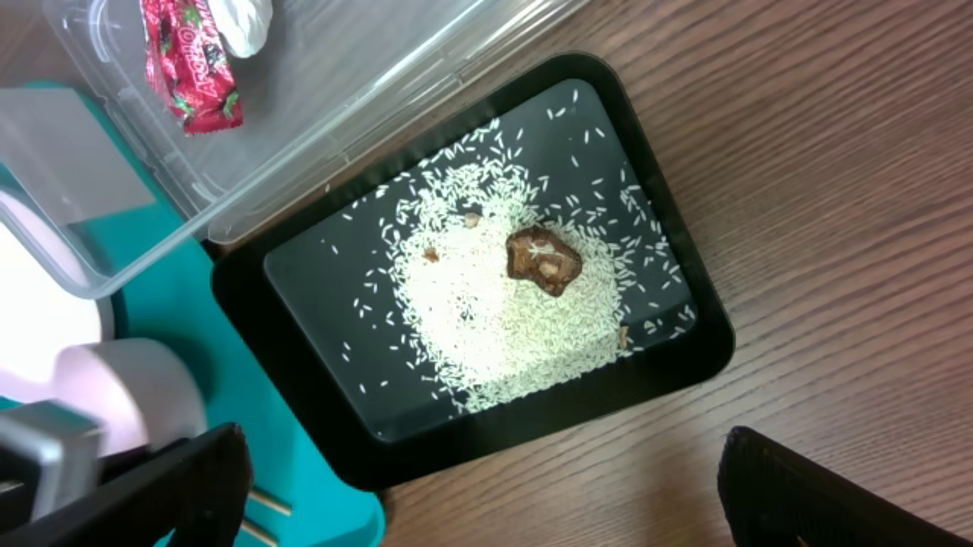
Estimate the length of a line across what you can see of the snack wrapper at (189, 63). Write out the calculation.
True size ≈ 4.4 cm
Edges: (147, 74), (225, 54)
Size in pixels = √((225 - 147)² + (74 - 54)²) = 81 px
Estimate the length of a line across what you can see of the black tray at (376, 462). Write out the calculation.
True size ≈ 19.5 cm
Edges: (397, 155), (560, 428)
Size in pixels = √((560 - 397)² + (428 - 155)²) = 318 px
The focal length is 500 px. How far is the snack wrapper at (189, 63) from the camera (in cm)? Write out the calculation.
Distance from the camera = focal length · true size / size in pixels = 500 · 4.4 / 81 = 27.2 cm
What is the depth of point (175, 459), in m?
0.076
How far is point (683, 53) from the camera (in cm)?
25.4
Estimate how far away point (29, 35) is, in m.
0.321
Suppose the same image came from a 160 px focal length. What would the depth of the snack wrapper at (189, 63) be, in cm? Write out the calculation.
Distance from the camera = focal length · true size / size in pixels = 160 · 4.4 / 81 = 8.7 cm
